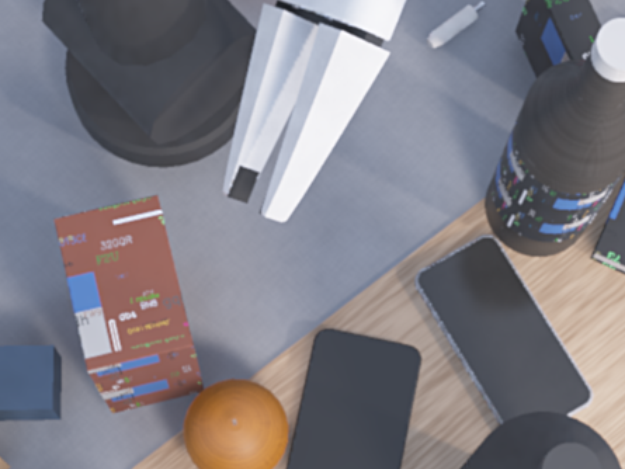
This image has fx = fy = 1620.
pixel (580, 278) vs the box at (128, 304), which is further away -> Pixel (580, 278)
I need to know: is the block at (24, 382) over 30 in from the camera? Return a boolean. -> True
distance the block at (24, 382) and the box at (128, 304)
A rough figure will do. -> 5 in
Please tell me the depth of pixel (590, 465) as seen from the camera. A rough figure will do. -> 31 in
Could you estimate how far pixel (360, 375) is from the camera? A rough figure will do. -> 44 in
What depth does the camera see pixel (462, 298) at? A rough figure will do. -> 44 in
Pixel (488, 245) is less than 110 in from camera, true? Return a boolean. -> True
please estimate depth for pixel (504, 351)
A rough figure will do. -> 44 in
